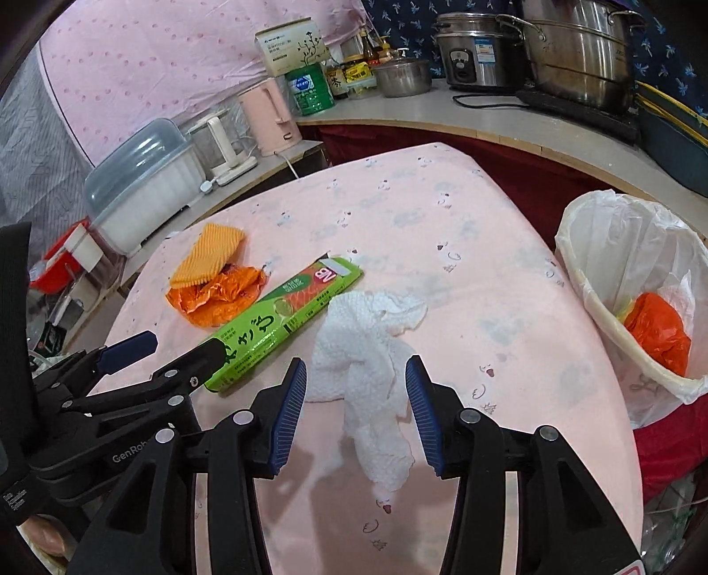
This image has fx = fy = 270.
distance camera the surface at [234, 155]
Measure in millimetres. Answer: 668 mm
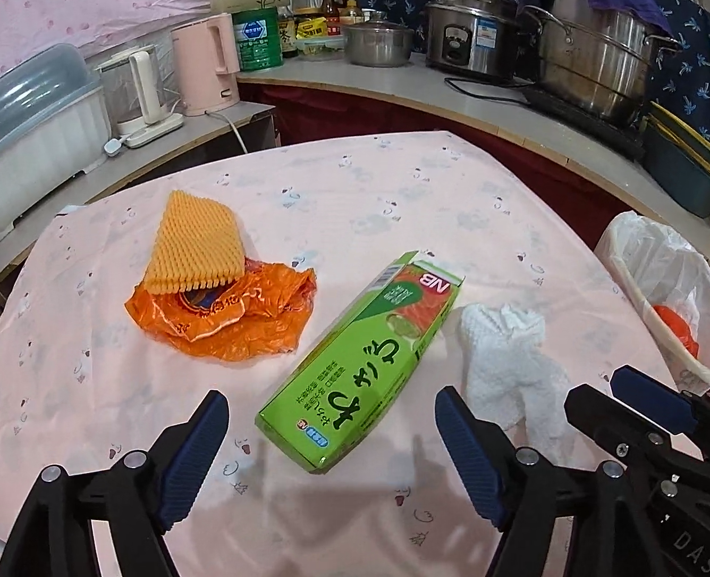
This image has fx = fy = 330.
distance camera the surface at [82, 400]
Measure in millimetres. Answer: 169 mm
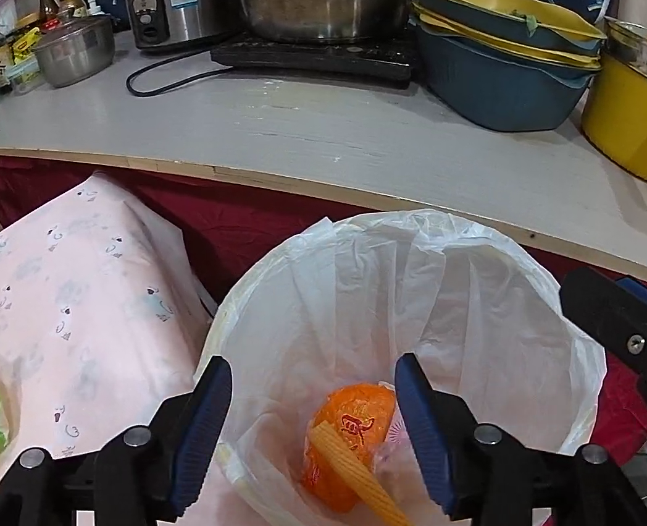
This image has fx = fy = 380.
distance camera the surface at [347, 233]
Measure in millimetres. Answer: 292 mm
